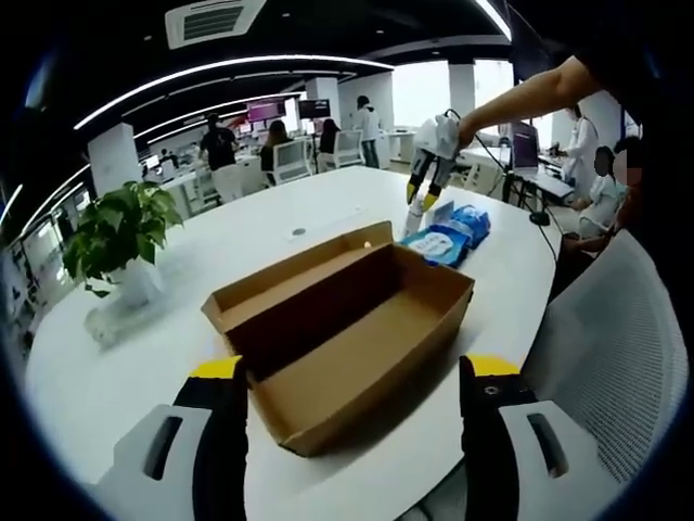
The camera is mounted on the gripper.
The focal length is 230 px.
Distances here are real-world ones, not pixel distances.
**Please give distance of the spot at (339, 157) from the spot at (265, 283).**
About 3014 mm.

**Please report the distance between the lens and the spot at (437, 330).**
The spot at (437, 330) sits about 229 mm away.

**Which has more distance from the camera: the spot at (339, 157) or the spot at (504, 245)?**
The spot at (339, 157) sits farther back.

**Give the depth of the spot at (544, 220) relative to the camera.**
Approximately 586 mm.

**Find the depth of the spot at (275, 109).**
It's 2766 mm away.

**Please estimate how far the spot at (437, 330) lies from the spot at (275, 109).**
Looks like 3663 mm.

